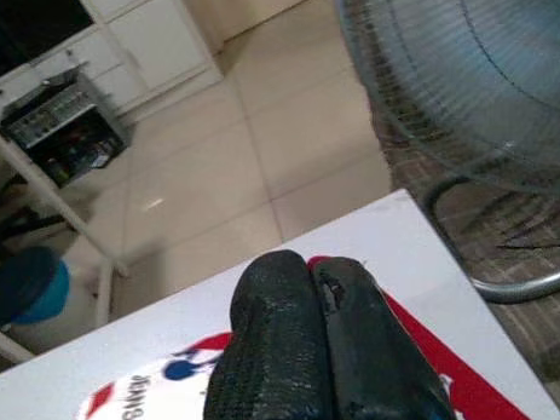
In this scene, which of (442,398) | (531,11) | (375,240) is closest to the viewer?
(442,398)

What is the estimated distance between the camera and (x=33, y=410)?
359 mm

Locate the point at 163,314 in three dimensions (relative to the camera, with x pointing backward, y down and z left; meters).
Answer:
(-0.378, 0.082, 0.091)

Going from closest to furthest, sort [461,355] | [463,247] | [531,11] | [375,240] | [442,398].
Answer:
[442,398] → [461,355] → [375,240] → [531,11] → [463,247]

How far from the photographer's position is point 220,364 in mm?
68

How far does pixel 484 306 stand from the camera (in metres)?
0.278

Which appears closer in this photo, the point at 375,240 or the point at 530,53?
the point at 375,240

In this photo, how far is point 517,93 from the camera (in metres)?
0.456

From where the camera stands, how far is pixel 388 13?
0.442m

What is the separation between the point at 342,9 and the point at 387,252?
253mm

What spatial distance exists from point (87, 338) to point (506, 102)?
42.5 centimetres

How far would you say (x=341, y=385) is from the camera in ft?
0.195

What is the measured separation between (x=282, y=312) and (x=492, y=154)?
1.568ft

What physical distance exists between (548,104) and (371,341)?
47.9 centimetres

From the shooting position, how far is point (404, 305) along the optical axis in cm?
29.8

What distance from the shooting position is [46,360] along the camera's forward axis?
394 millimetres

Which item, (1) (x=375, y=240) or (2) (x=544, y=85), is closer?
(1) (x=375, y=240)

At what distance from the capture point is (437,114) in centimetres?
47.0

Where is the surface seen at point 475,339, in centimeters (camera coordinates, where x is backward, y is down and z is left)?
(-26.6, 7.1, -10.7)

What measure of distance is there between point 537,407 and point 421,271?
0.104 metres

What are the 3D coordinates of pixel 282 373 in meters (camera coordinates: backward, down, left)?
(-0.060, 0.020, 0.000)

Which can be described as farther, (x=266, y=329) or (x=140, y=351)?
(x=140, y=351)
